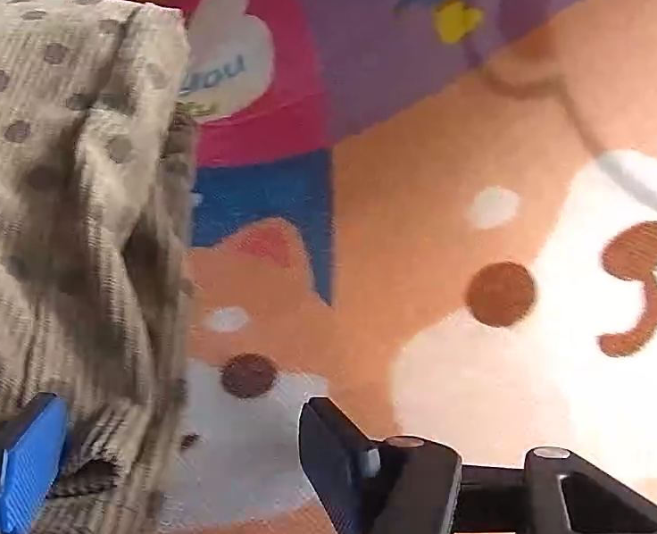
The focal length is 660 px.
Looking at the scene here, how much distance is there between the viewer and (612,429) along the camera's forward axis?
0.153 m

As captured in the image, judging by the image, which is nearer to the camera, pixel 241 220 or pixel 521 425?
pixel 521 425

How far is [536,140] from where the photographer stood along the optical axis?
0.687 feet

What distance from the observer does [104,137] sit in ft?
0.633

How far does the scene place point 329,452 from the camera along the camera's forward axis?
0.116 metres

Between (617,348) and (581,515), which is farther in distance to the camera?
(617,348)

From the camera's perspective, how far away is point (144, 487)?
142 millimetres

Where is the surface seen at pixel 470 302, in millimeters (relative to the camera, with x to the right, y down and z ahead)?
(42, 10, 194)

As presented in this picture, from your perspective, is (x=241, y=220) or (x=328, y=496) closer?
(x=328, y=496)

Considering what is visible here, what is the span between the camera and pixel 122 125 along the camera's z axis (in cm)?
19.9

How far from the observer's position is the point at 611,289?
0.568 ft

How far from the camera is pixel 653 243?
170 millimetres

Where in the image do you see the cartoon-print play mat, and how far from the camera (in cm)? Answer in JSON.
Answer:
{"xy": [577, 114], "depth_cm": 20.3}

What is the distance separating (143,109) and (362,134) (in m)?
0.090

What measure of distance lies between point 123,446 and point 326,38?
8.60 inches

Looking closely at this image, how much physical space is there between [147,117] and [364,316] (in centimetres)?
9.3

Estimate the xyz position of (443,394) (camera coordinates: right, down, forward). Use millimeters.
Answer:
(31, 33, 175)
